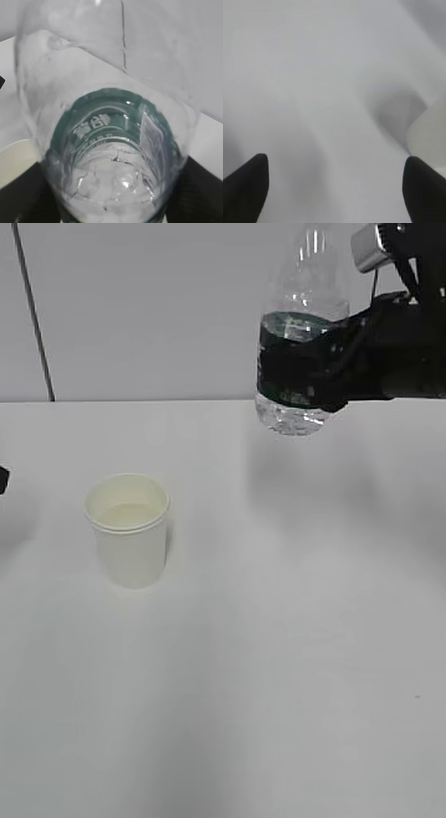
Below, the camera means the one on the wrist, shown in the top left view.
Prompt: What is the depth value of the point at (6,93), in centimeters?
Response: 52 cm

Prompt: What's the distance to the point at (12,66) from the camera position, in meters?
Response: 0.60 m

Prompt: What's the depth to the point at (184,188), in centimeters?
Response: 8 cm

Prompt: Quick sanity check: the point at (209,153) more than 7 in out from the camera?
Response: yes

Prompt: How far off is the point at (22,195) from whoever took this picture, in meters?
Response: 0.07 m

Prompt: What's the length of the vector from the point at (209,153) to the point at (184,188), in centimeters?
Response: 30 cm

